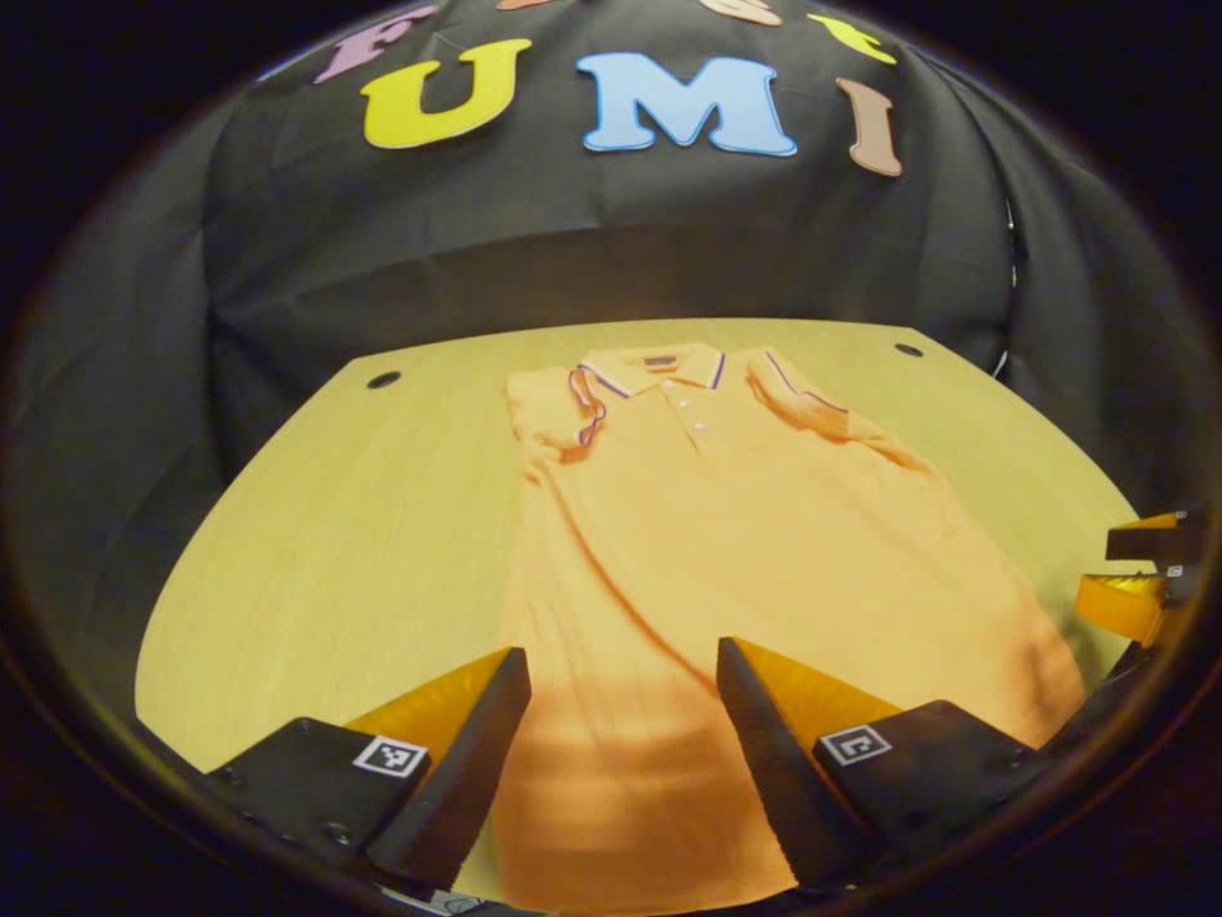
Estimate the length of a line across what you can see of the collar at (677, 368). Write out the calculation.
True size ≈ 15.6 cm
Opposite edges: (594, 375), (725, 365)
Apparent size = √((725 - 594)² + (375 - 365)²) = 131 px
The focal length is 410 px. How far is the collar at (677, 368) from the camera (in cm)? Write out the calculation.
Depth = focal length · true size / apparent size = 410 · 15.6 / 131 = 48.8 cm
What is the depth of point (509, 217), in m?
0.536
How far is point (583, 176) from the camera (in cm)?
49.2
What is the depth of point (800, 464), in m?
0.314
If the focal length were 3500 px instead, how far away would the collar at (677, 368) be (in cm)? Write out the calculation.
Depth = focal length · true size / apparent size = 3500 · 15.6 / 131 = 416.8 cm
